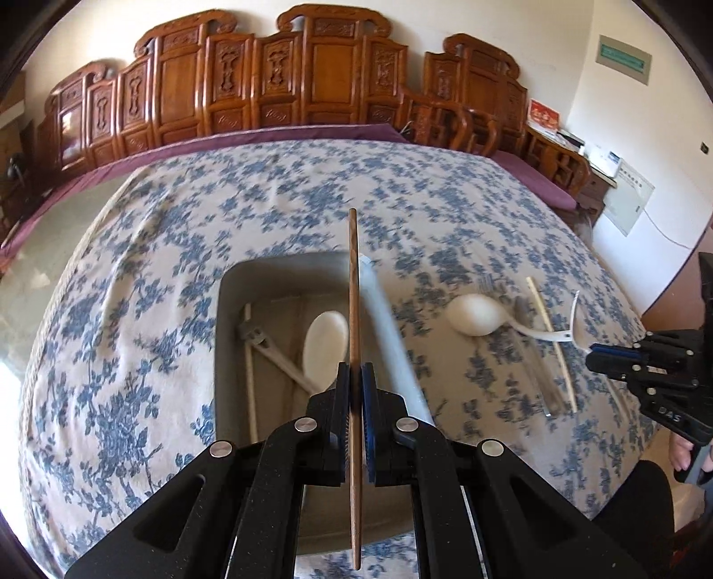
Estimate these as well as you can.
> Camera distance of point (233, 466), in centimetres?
6.2 centimetres
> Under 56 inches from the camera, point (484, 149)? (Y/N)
Y
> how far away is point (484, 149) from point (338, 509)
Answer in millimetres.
1023 millimetres
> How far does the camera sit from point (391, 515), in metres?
0.149 metres
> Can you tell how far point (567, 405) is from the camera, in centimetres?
21.2 centimetres
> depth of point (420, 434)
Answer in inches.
3.0 inches
